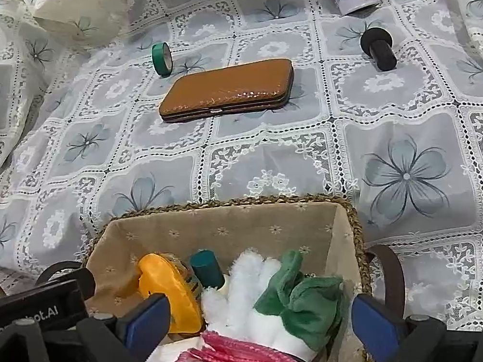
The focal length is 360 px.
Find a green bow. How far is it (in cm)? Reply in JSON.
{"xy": [308, 307], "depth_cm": 22.8}
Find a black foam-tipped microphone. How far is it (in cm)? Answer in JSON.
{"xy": [375, 40], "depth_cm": 36.2}
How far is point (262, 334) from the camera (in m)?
0.240
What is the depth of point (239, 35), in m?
0.504
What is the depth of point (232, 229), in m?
0.310
